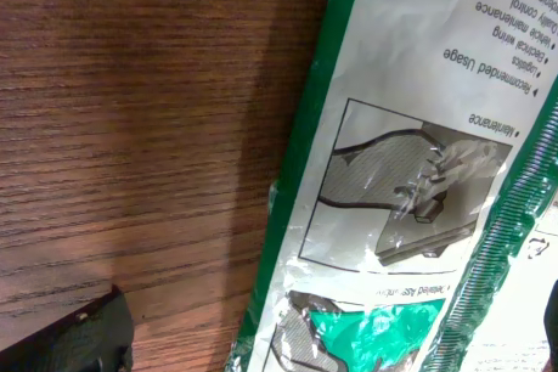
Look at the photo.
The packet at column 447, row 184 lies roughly 4.4 cm from the fingertips.
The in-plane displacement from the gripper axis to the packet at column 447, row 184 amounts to 3.2 cm right and 2.5 cm up.
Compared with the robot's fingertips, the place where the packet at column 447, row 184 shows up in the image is higher.
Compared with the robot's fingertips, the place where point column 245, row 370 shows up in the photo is lower.
